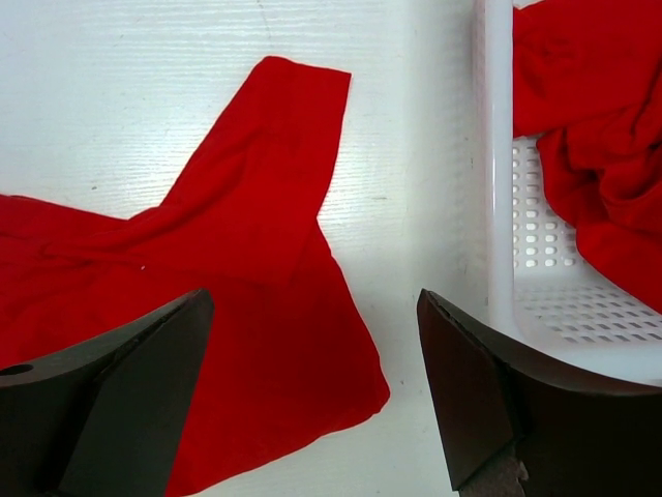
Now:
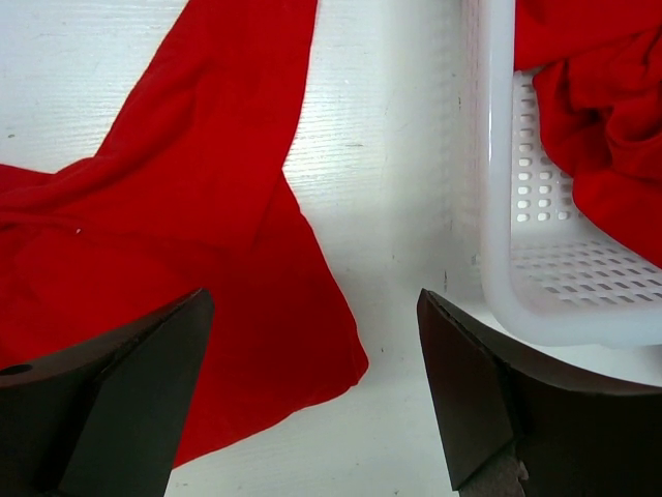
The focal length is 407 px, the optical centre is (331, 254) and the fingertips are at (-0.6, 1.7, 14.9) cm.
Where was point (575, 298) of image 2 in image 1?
[576, 336]
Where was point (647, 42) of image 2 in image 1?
[633, 115]
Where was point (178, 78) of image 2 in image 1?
[233, 142]
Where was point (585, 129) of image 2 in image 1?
[585, 186]
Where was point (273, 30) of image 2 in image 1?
[313, 102]
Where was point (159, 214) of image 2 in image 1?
[211, 254]
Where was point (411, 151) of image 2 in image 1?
[429, 203]
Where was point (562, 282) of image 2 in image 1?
[565, 321]
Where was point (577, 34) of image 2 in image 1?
[572, 107]
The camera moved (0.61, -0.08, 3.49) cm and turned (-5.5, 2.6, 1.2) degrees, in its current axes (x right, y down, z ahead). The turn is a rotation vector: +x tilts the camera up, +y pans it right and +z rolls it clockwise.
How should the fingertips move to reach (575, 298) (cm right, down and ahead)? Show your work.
Same point in image 1: (576, 336)
Lens distortion: small
Corrected for the turn = (576, 336) rotated by (5.5, -2.6, -1.2) degrees = (550, 290)
Shift in x = 550 − 575 = -25 px
Pixels from centre = 550 − 331 = 219 px
Depth = (focal length × move right − pixels from centre × move ahead) / shift = (407 × 0.61 − 219 × 3.49) / (-25) = (248.27 − 764.31) / (-25) = -516.04 / (-25) = 20.6 cm
Right of the camera ≈ 12.5 cm
Down from the camera ≈ 2.3 cm
Offset = (right, down, depth) − fingertips = (12.5, 2.3, 20.6) − (-0.6, 1.7, 14.9) = (13.1, 0.6, 5.7) cm
Would the fingertips close on that exact spot? no
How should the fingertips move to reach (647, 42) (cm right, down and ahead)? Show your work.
Same point in image 1: (633, 115)
Lens distortion: small
Corrected for the turn = (633, 115) rotated by (5.5, -2.6, -1.2) degrees = (613, 69)
Shift in x = 613 − 647 = -34 px
Pixels from centre = 613 − 331 = 282 px
Depth = (focal length × move right − pixels from centre × move ahead) / shift = (407 × 0.61 − 282 × 3.49) / (-34) = (248.27 − 984.18) / (-34) = -735.91 / (-34) = 21.6 cm
Right of the camera ≈ 17.0 cm
Down from the camera ≈ -11.4 cm
Offset = (right, down, depth) − fingertips = (17.0, -11.4, 21.6) − (-0.6, 1.7, 14.9) = (17.6, -13.1, 6.7) cm
Would the fingertips close on that exact spot? no
